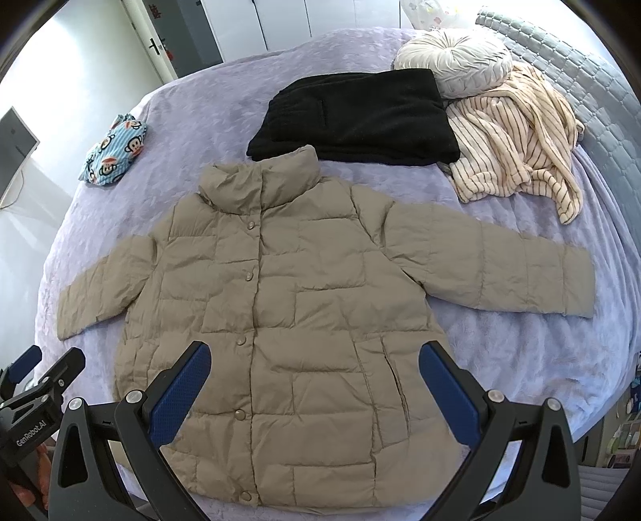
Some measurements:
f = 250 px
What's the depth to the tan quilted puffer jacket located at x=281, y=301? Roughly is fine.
Its depth is about 34 cm.

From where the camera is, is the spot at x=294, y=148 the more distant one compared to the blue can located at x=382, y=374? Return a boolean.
I can't see the blue can here.

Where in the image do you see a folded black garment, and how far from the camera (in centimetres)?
x=357, y=116, 47 cm

